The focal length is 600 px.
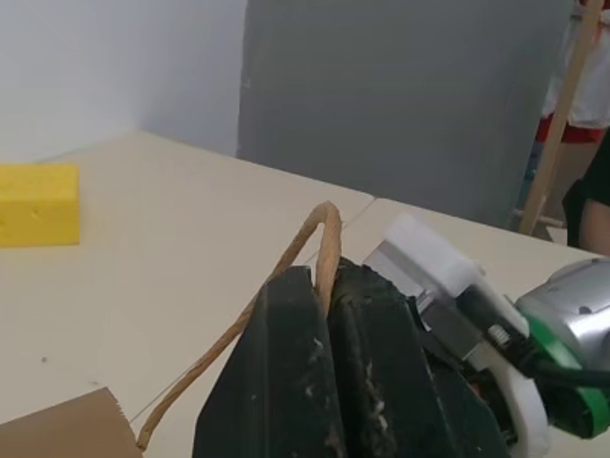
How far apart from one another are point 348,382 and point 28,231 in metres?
0.532

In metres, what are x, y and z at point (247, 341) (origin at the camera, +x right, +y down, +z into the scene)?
(-0.007, 0.014, 0.072)

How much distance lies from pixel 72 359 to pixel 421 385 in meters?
0.388

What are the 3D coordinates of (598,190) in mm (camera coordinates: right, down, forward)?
(460, -61, 966)

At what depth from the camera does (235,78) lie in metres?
1.085

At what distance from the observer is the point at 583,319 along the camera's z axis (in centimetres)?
24.6

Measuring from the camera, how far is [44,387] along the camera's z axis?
14.77 inches

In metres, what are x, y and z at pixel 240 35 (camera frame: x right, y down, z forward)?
(-0.114, -0.338, 1.055)

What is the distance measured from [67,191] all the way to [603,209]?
0.801 meters

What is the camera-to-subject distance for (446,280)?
211 millimetres

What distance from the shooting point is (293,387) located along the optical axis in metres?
0.062

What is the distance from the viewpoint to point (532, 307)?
25.5 centimetres

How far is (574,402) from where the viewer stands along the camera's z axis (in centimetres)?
23.6

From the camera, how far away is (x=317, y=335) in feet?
0.229

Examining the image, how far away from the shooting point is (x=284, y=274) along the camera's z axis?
84 millimetres

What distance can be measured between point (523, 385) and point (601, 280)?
0.073 m
